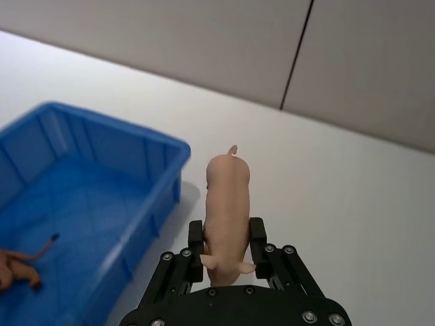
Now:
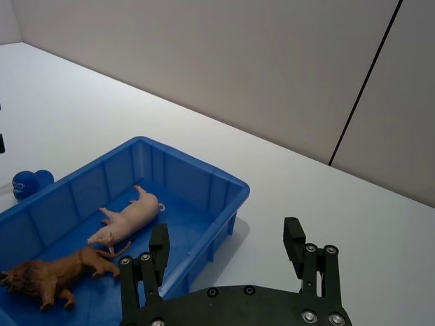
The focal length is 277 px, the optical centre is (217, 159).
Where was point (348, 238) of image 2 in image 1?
[304, 185]
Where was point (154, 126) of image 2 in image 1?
[77, 89]
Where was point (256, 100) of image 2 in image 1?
[193, 45]
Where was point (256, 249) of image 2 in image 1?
hidden
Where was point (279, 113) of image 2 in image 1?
[220, 58]
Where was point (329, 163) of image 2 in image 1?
[280, 107]
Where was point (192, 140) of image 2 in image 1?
[125, 100]
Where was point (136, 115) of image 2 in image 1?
[53, 77]
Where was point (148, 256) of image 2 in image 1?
on the gripper
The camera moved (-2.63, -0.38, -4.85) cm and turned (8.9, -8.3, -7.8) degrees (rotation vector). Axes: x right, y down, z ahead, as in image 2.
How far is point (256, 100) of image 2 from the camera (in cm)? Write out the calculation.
Same point in image 1: (193, 45)
Lens distortion: small
Corrected for the turn = (193, 45) rotated by (-8.9, 8.3, 7.8) degrees = (245, 93)
Disparity in x = 245 - 256 = -11 px
Pixels from centre = 245 - 217 = 28 px
Depth = (focal length × move right - pixels from centre × move ahead) / disparity = (277 × (-2.63) - 28 × (-4.85)) / (-11) = (-728.51 - (-135.8)) / (-11) = -592.71 / (-11) = 53.9 cm
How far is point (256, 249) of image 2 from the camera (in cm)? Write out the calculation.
Same point in image 1: hidden, so can't triangulate
Estimated depth ≈ 34.3 cm
